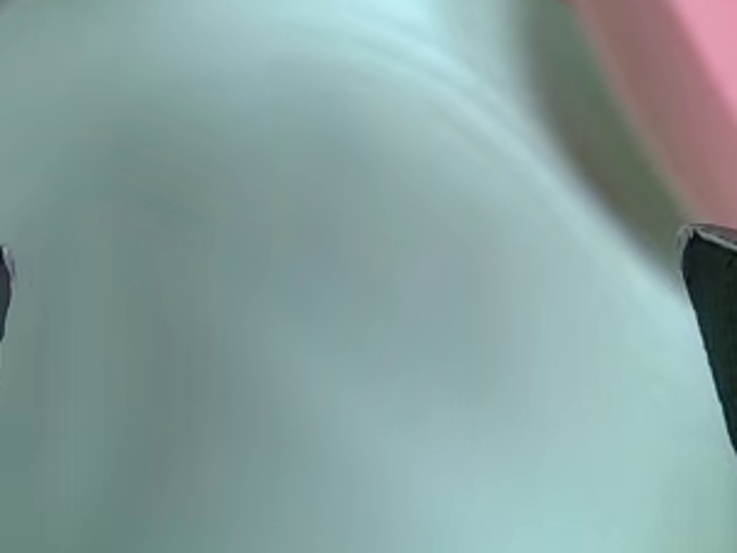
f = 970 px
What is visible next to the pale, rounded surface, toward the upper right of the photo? A pink object is next to the pale, rounded surface.
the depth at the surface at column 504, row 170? 0.230 meters.
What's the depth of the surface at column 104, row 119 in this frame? 0.171 meters.
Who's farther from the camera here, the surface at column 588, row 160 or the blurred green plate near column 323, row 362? The surface at column 588, row 160.
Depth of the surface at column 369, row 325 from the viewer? 0.199 meters.
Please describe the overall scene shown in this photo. The photo is a very blurred close-up dominated by a smooth, pale blue-green surface with a curved edge. A pink object appears in the upper right corner. Dark gripper fingers are partly visible at the left and right edges.
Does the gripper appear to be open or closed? It appears to be open.
